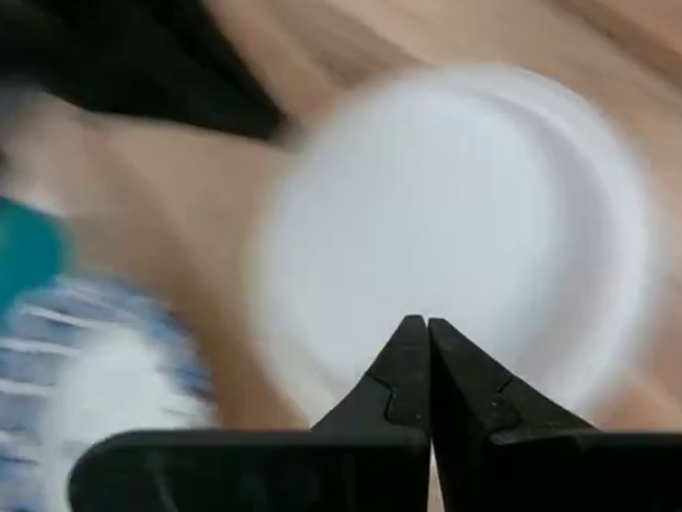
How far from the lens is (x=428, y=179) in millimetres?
222

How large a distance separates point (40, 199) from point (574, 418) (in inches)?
16.90

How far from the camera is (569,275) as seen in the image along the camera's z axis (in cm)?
18.1

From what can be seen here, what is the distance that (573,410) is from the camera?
0.555 ft

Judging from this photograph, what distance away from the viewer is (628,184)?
178 millimetres

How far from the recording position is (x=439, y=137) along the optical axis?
22.4cm

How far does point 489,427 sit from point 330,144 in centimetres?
21.7

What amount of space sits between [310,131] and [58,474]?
0.840ft

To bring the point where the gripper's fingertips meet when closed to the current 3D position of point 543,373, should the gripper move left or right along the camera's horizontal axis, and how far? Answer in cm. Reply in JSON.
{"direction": "right", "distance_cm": 6.1}

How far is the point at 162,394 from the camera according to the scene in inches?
10.68

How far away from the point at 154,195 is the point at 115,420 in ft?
0.47

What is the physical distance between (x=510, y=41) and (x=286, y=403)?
0.690 ft

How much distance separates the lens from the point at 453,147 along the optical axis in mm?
219

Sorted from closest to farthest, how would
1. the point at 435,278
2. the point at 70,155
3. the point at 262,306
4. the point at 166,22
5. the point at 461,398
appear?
the point at 461,398 < the point at 166,22 < the point at 435,278 < the point at 262,306 < the point at 70,155

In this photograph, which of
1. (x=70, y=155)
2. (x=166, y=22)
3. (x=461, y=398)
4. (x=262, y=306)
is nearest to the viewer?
(x=461, y=398)

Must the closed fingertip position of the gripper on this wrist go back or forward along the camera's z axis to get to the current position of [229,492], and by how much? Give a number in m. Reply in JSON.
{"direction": "back", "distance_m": 0.073}

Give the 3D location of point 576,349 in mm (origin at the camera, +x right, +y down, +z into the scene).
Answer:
(93, 37, 173)

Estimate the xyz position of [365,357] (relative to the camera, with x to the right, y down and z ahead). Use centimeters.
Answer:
(1.2, 4.8, 21.8)

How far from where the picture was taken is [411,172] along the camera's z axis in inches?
8.94

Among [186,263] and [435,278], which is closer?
[435,278]

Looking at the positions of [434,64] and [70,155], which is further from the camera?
[70,155]

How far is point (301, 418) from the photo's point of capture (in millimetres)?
228

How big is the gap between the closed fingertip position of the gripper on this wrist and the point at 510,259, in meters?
0.10

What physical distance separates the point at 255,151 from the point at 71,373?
0.18 metres

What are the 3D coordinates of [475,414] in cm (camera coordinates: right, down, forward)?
(1.9, 2.2, 6.1)

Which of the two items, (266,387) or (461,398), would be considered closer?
(461,398)

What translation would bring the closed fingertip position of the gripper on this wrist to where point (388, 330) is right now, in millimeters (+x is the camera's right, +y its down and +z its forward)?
(2, 16, 108)
